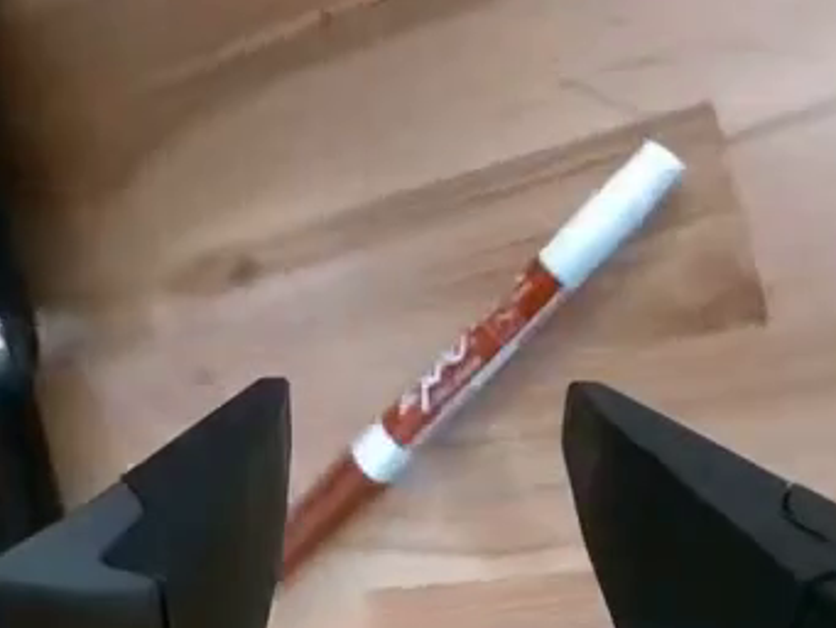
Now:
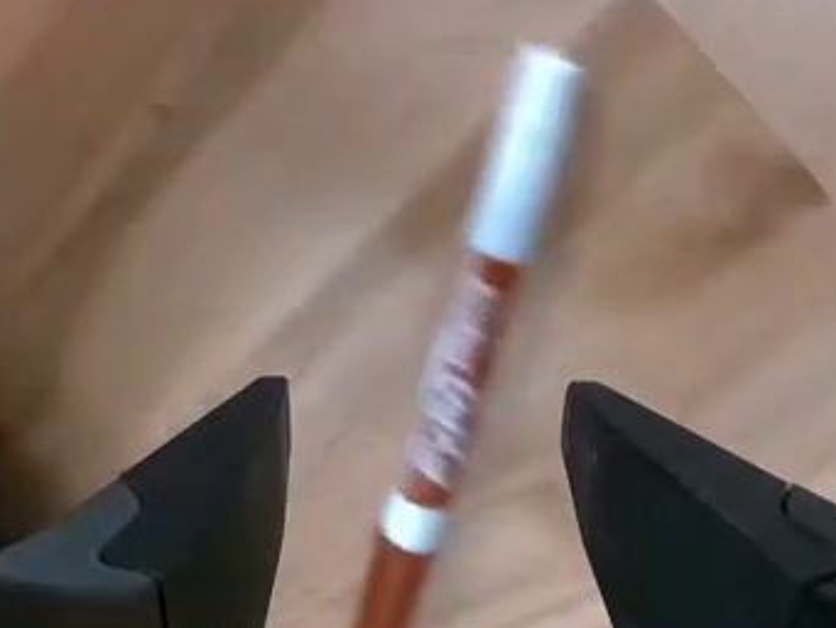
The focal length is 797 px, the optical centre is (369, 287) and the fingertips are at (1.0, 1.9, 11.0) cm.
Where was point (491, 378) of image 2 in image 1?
[495, 356]
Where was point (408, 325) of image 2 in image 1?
[414, 270]
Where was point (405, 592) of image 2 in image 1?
[351, 502]
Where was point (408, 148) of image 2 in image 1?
[482, 139]
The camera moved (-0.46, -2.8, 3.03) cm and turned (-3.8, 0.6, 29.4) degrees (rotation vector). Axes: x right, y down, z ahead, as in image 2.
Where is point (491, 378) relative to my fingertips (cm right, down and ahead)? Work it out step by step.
Same point in image 1: (495, 356)
Lens distortion: small
Without the rotation = (495, 356) rotated by (3.8, -0.6, -29.4) degrees = (491, 237)
Parallax in y = 237 - 378 = -141 px
Pixels from centre = 237 - 287 = -50 px
Depth = (focal length × move down - pixels from centre × move ahead) / parallax = (797 × (-2.8) - (-50) × 3.03) / (-141) = (-2231.6 - (-151.5)) / (-141) = -2080.1 / (-141) = 14.8 cm
Right of the camera = (x - centre x) × depth / focal length = (491 - 369) × 14.8 / 797 = 2.3 cm
Down from the camera = (y - centre y) × depth / focal length = (378 - 287) × 14.8 / 797 = 1.7 cm
Offset = (right, down, depth) - fingertips = (2.3, 1.7, 14.8) - (1.0, 1.9, 11.0) = (1.3, -0.2, 3.8) cm
Is that point where the fingertips would close? no
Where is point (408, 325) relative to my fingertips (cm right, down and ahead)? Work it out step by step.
Same point in image 1: (414, 270)
Lens distortion: small
Without the rotation = (414, 270) rotated by (3.8, -0.6, -29.4) degrees = (379, 201)
Parallax in y = 201 - 325 = -124 px
Pixels from centre = 201 - 287 = -86 px
Depth = (focal length × move down - pixels from centre × move ahead) / parallax = (797 × (-2.8) - (-86) × 3.03) / (-124) = (-2231.6 - (-260.58)) / (-124) = -1971.02 / (-124) = 15.9 cm
Right of the camera = (x - centre x) × depth / focal length = (408 - 369) × 15.9 / 797 = 0.8 cm
Down from the camera = (y - centre y) × depth / focal length = (325 - 287) × 15.9 / 797 = 0.8 cm
Offset = (right, down, depth) - fingertips = (0.8, 0.8, 15.9) - (1.0, 1.9, 11.0) = (-0.2, -1.1, 4.9) cm
Is that point where the fingertips would close? no
